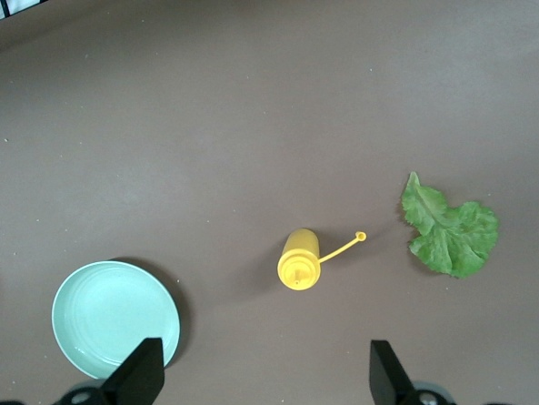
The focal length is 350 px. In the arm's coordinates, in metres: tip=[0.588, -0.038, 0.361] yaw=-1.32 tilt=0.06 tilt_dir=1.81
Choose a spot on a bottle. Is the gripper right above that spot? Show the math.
Bottle: pixel (300, 258)
Where the gripper would land: (293, 248)
Gap right in the picture: about 0.008 m
Gap up in the picture: about -0.006 m
Picture right, in the arm's axes = (cos(yaw), sin(yaw)) = (cos(-1.32), sin(-1.32)) = (0.248, -0.969)
Picture up, in the arm's axes = (-sin(yaw), cos(yaw)) = (0.969, 0.248)
Move = gap right * picture right + gap up * picture up = 0.008 * (0.248, -0.969) + (-0.006) * (0.969, 0.248) = (-0.004, -0.009) m
Target = tip + move = (0.588, -0.038) + (-0.004, -0.009) = (0.584, -0.047) m
Distance to move = sqrt((-0.004)^2 + (-0.009)^2) = 0.010 m
Lined up (within 0.02 m)? 0.010 < 0.02, so yes
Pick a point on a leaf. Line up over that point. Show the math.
Leaf: pixel (451, 232)
Where the gripper would land: (293, 248)
Gap right in the picture: about 0.222 m
Gap up in the picture: about -0.001 m
Picture right, in the arm's axes = (cos(yaw), sin(yaw)) = (cos(-1.32), sin(-1.32)) = (0.248, -0.969)
Picture up, in the arm's axes = (-sin(yaw), cos(yaw)) = (0.969, 0.248)
Move = gap right * picture right + gap up * picture up = 0.222 * (0.248, -0.969) + (-0.001) * (0.969, 0.248) = (0.054, -0.215) m
Target = tip + move = (0.588, -0.038) + (0.054, -0.215) = (0.642, -0.253) m
Distance to move = sqrt(0.054^2 + (-0.215)^2) = 0.222 m
Lined up before the move (within 0.02 m)? 0.222 >= 0.02, so no
